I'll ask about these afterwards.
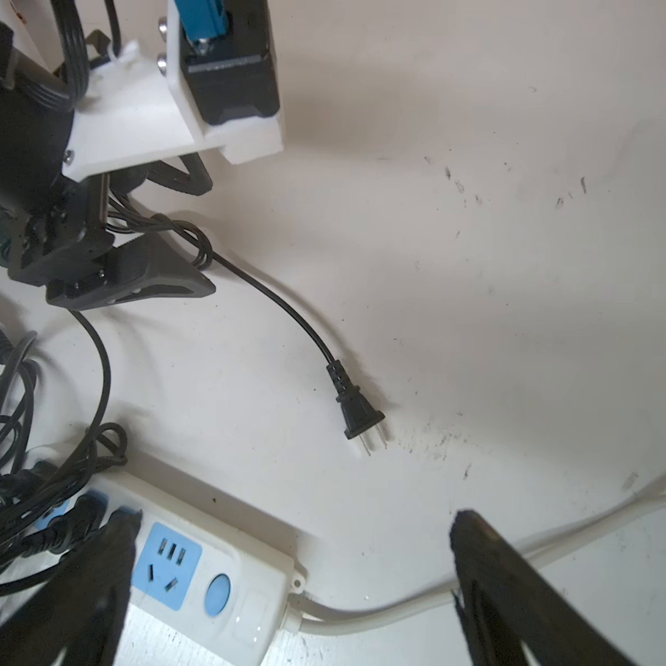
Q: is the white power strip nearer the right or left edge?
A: left
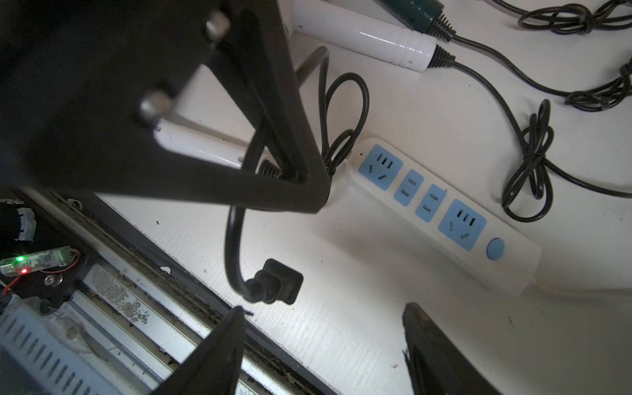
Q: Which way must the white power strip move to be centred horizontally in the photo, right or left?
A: left
